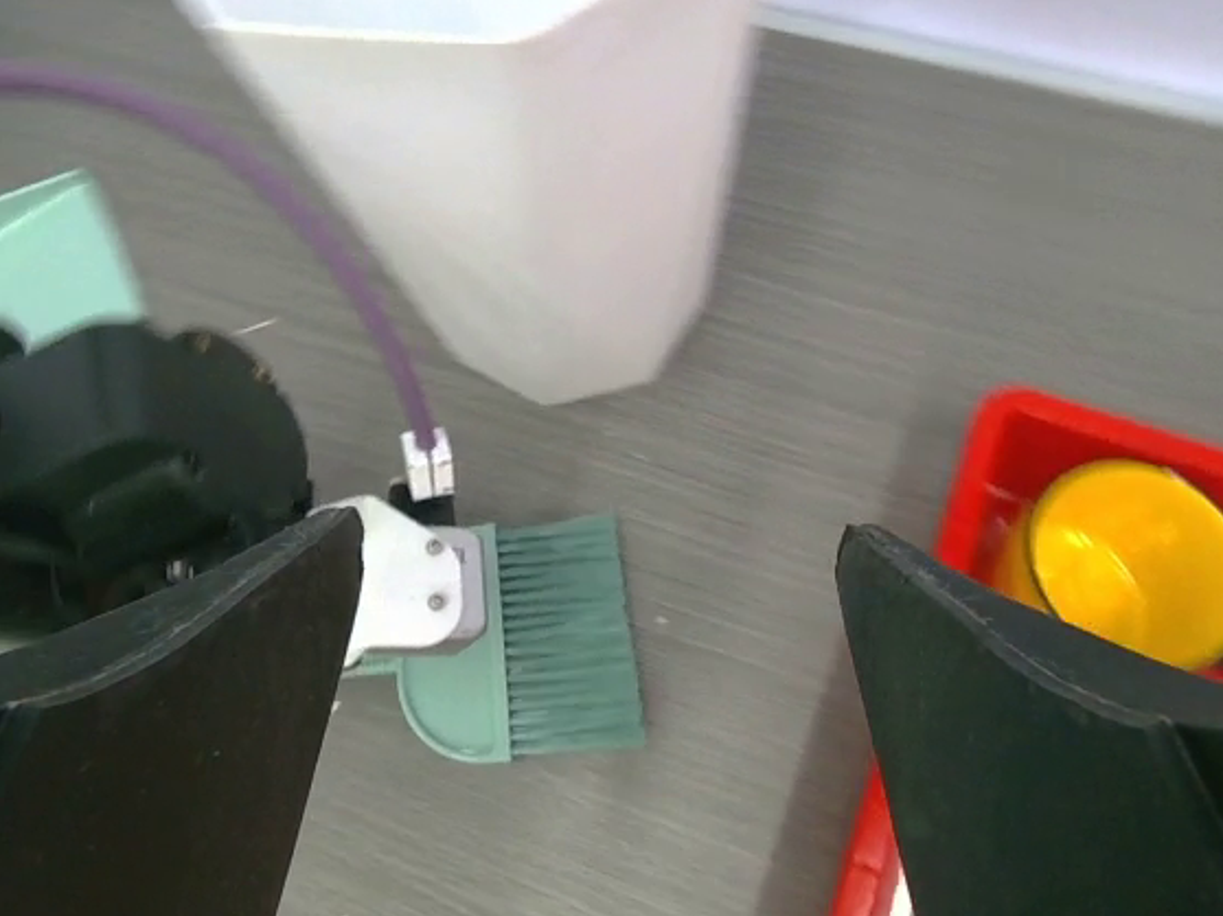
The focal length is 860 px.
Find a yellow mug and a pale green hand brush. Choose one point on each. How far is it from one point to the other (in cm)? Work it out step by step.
Yellow mug: pixel (1123, 551), depth ≈ 40.6 cm
Pale green hand brush: pixel (549, 682), depth ≈ 43.3 cm
Offset in the image plane ≈ 28.4 cm
Depth offset = 43.3 - 40.6 = 2.7 cm
Total distance = √(offset in the image plane² + depth offset²) = √(28.4² + 2.7²) = 28.5 cm
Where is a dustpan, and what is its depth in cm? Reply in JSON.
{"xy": [27, 264], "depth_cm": 56.6}
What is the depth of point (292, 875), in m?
0.407
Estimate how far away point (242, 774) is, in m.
0.102
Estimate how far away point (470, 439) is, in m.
0.489
